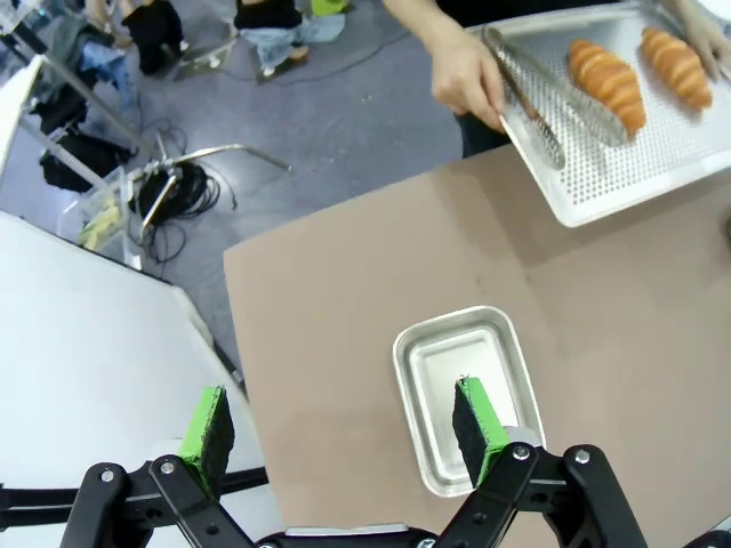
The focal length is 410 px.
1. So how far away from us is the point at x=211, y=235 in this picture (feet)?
5.5 ft
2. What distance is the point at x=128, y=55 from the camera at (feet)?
7.8 ft
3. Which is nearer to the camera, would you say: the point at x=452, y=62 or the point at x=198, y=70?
The point at x=452, y=62
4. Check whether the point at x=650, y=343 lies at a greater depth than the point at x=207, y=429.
Yes
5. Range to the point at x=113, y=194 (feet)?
5.8 ft
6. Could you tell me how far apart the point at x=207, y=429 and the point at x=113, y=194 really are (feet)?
6.9 ft
